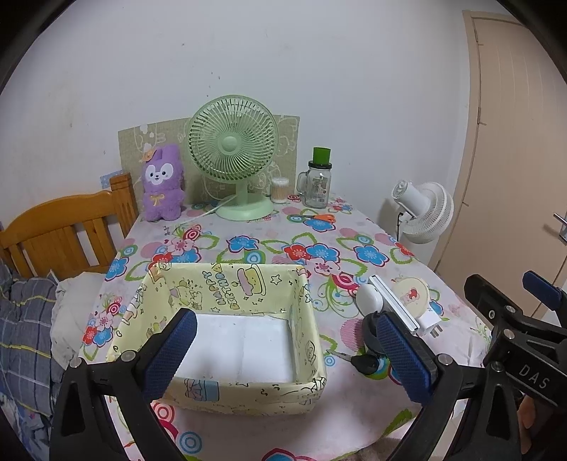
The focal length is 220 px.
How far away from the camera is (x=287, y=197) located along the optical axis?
0.690m

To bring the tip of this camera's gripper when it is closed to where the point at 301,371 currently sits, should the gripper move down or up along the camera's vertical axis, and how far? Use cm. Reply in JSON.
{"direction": "down", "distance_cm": 9.2}

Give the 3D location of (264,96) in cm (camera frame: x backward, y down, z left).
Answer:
(-55.8, -47.0, 6.4)

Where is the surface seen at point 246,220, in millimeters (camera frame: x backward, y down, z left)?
(-574, -75, 103)

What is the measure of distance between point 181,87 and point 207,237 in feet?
1.537

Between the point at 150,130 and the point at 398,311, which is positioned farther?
the point at 150,130

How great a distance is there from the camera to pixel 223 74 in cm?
47.8

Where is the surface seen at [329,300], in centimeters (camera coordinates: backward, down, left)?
(-34.7, 8.6, -7.2)

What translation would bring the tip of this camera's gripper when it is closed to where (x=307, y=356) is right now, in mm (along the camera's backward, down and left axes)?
(-51, 65, -21)

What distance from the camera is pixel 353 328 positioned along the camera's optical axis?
0.974 feet

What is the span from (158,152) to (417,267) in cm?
75.5

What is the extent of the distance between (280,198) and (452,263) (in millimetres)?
1194

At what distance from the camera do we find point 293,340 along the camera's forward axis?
0.890 ft

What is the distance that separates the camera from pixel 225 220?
571 mm

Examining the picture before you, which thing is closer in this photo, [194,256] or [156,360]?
[156,360]

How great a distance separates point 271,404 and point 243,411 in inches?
1.53

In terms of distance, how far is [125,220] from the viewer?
0.567 metres

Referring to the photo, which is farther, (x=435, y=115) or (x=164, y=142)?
(x=435, y=115)

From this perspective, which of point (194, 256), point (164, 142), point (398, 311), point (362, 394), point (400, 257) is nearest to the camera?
point (362, 394)

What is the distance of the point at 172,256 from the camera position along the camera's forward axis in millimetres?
421

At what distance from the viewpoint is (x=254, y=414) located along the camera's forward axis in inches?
6.91

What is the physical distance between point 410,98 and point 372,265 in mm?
818

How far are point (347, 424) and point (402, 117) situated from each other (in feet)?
3.362

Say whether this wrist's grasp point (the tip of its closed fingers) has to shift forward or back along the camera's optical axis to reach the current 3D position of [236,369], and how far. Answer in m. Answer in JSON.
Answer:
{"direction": "forward", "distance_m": 0.100}

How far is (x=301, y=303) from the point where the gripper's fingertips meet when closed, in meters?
0.103

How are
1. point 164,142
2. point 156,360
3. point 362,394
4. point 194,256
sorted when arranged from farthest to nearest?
1. point 164,142
2. point 194,256
3. point 362,394
4. point 156,360

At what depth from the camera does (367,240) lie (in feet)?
1.700
